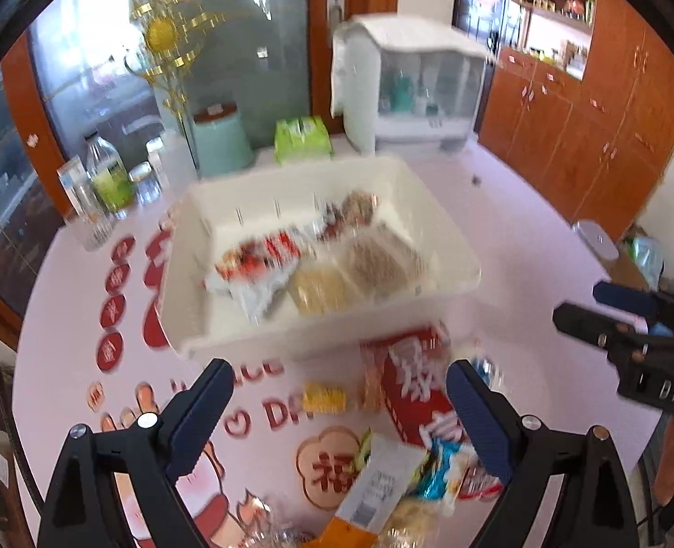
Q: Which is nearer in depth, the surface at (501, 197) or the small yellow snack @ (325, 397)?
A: The small yellow snack @ (325, 397), I think.
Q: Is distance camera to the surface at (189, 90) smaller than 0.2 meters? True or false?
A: False.
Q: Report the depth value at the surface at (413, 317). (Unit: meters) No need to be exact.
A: It's about 0.28 meters away.
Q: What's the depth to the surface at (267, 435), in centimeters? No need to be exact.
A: Looks like 24 centimeters.
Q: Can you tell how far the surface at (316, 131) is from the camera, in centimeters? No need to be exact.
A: About 48 centimeters from the camera.
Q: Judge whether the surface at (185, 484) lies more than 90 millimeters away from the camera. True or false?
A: True.
